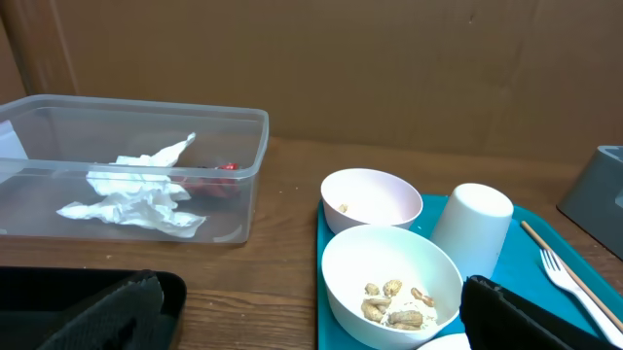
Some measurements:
What is the lateral distance, with direction, from the gripper tips to the black tray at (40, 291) in cm? Round it. 22 centimetres left
